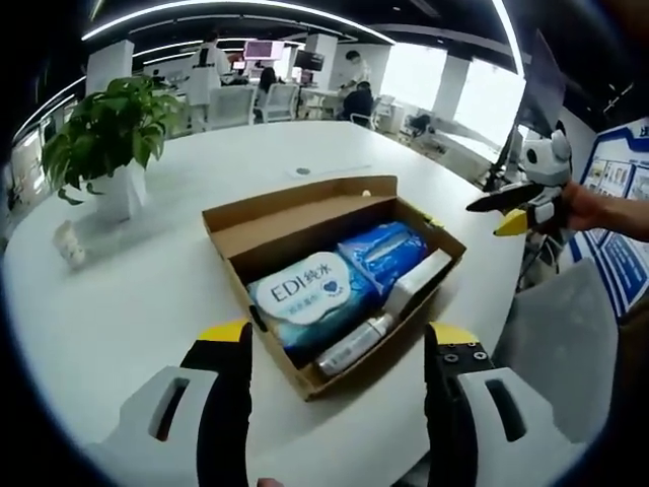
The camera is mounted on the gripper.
Query: Is the blue soft pack at <383, 249> nearer to the camera than the small bottle at <355, 347>, or the other way round?
Result: small bottle
Query: what depth is the white-and-blue wipes pack at <304, 294> at
Report lengths in centimeters. No need to be exact. Digits only.
Result: 22
Query: Given the spot at pixel <489, 315> and the spot at pixel <163, 319>, return the one farther from the camera.
Result: spot at pixel <489, 315>
Query: Tell me the distance from the viewpoint to the white tube at <414, 284>. Report lengths in centimeters. No need to be exact. Digits only.
Result: 25
Query: What's the range from the camera to the spot at pixel <470, 364>? Report lengths in centimeters. No need to be exact. Digits only.
Result: 6
Query: camera distance: the spot at pixel <388, 61> less than the spot at pixel <321, 319>? Return a boolean.
Result: false
